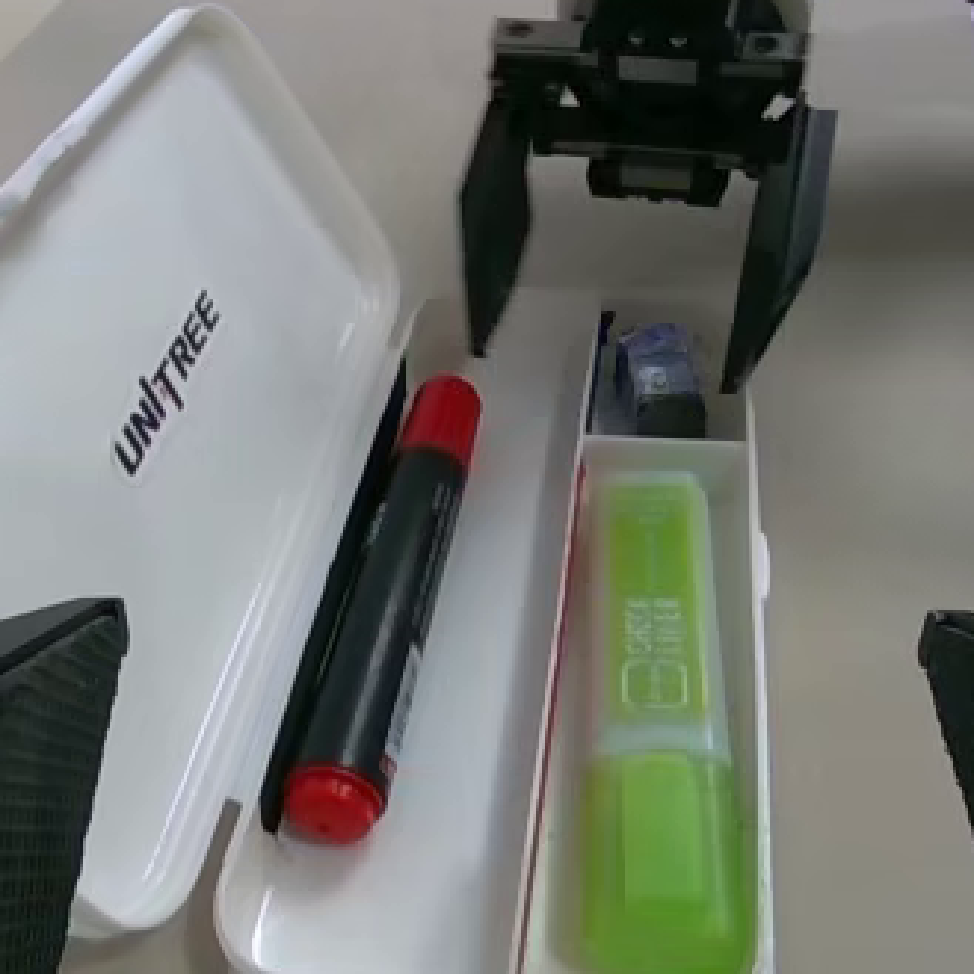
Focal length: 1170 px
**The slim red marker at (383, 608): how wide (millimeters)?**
Close to 17 millimeters.

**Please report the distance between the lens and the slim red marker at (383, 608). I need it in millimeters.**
It's roughly 225 millimeters from the lens.

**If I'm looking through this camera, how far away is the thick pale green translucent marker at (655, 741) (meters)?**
0.207 meters, roughly.

